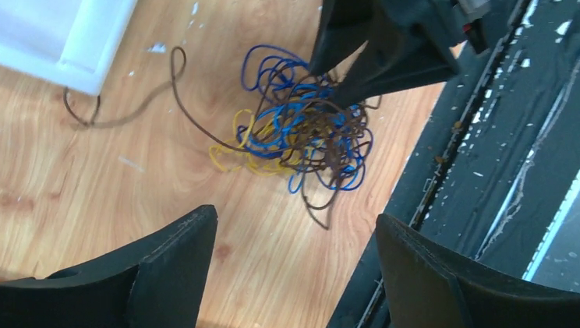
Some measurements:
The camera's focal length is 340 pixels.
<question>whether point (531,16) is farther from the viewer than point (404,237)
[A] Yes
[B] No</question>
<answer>A</answer>
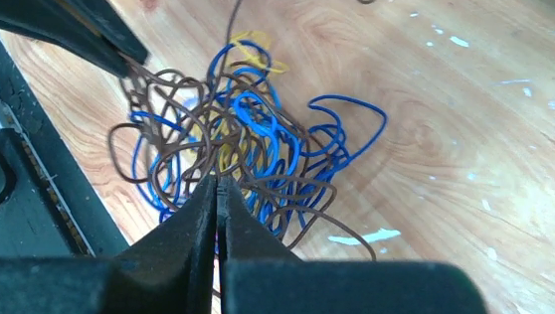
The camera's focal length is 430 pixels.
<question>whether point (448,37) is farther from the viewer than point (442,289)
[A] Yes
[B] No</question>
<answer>A</answer>
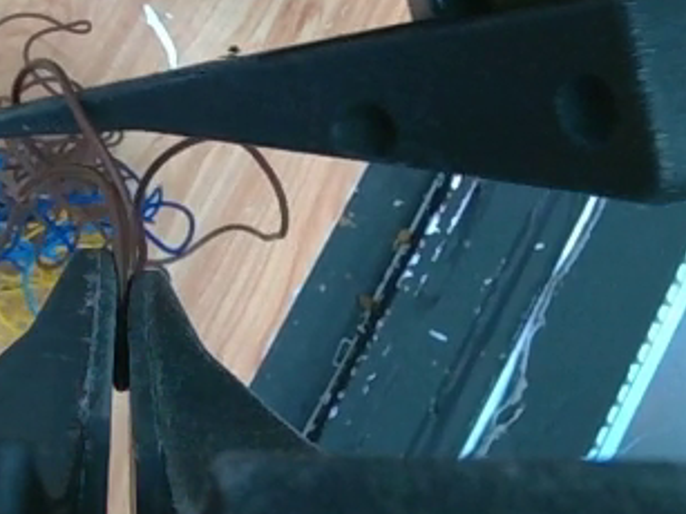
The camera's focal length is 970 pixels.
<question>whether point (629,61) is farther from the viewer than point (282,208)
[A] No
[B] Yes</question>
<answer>A</answer>
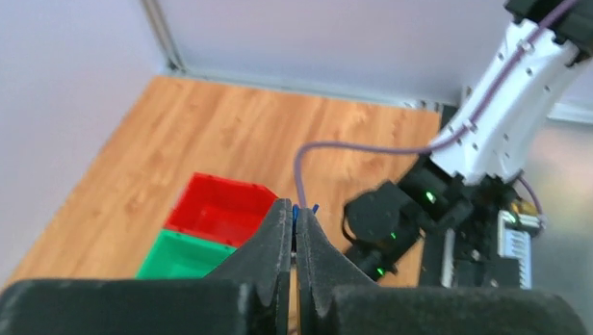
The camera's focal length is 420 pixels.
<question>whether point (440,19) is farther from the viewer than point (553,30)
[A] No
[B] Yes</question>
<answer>B</answer>
